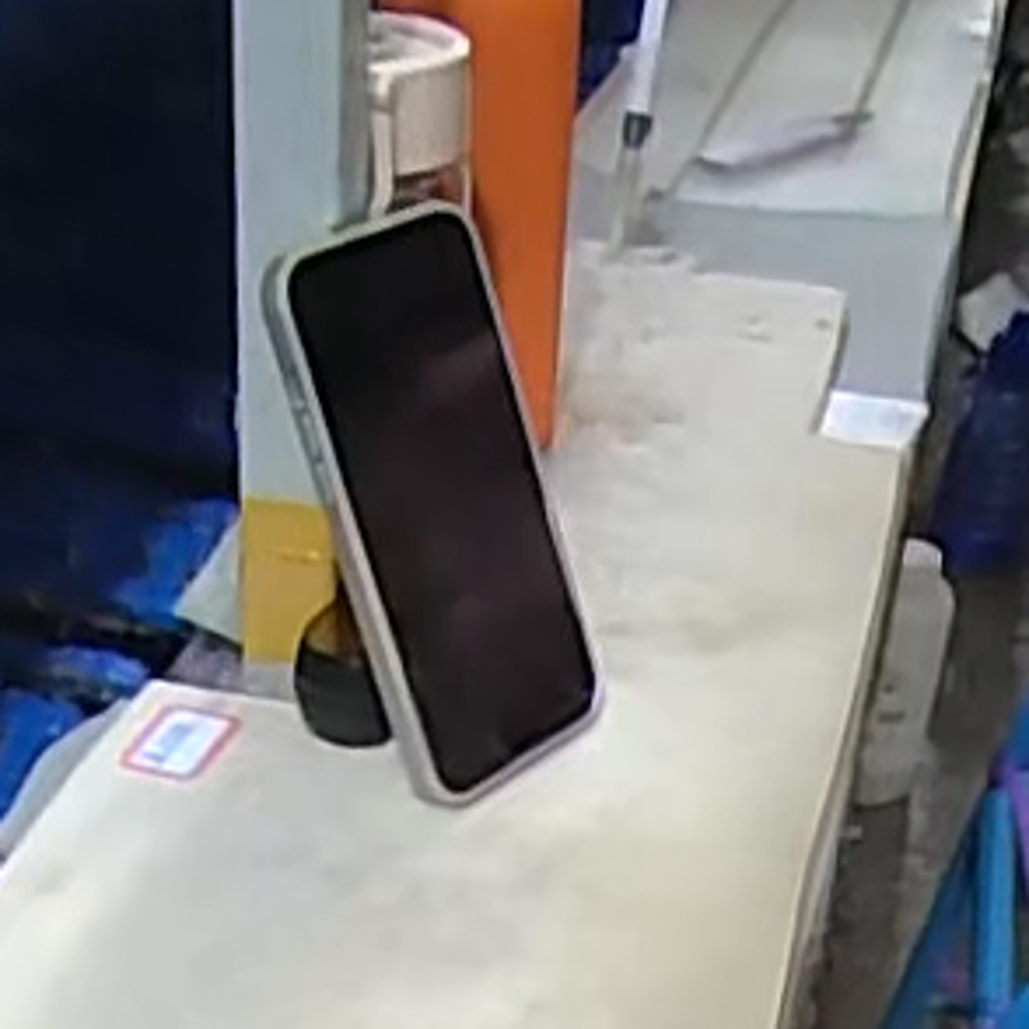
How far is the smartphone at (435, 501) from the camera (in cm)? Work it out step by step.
Edges: (358, 225), (511, 777)
Physical span across the line of sight ≈ 16.6 cm
Span in pixels = √((511 - 358)² + (777 - 225)²) = 573 px
Focal length ≈ 1990 px
Distance = focal length × physical span / span in pixels = 1990 × 16.6 / 573 = 57.7 cm
